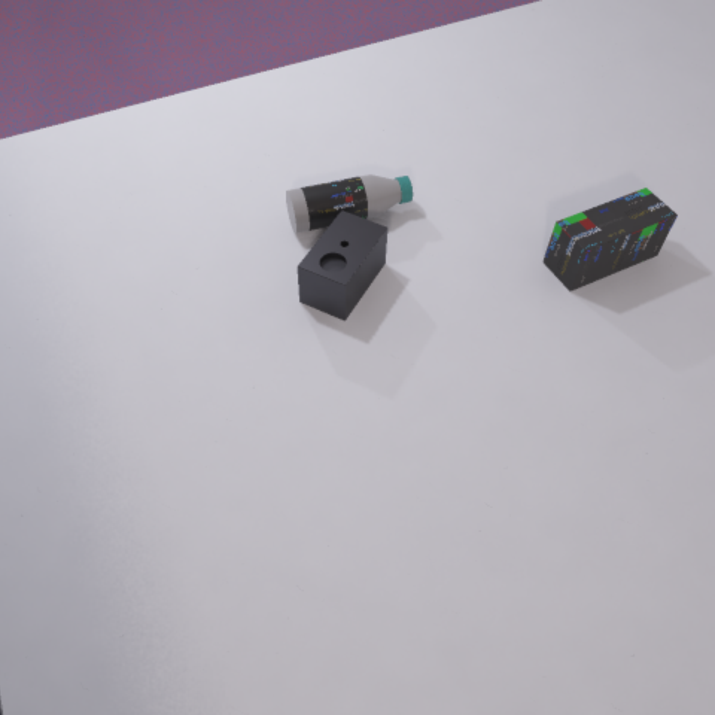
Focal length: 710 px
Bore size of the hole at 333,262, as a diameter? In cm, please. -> 3 centimeters
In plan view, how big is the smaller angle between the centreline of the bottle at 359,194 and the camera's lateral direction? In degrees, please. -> 17°
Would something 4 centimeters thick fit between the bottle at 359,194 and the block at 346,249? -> No
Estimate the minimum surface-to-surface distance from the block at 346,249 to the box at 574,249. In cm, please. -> 17 centimeters
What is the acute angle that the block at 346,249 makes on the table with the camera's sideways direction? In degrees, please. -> 62°
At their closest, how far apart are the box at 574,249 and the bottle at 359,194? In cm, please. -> 16 centimeters
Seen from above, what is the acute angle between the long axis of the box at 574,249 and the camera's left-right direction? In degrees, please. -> 27°
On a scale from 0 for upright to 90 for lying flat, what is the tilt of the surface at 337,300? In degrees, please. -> 0°
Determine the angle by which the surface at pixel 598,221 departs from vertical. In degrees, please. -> 90°
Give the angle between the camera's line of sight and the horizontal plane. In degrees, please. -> 53°
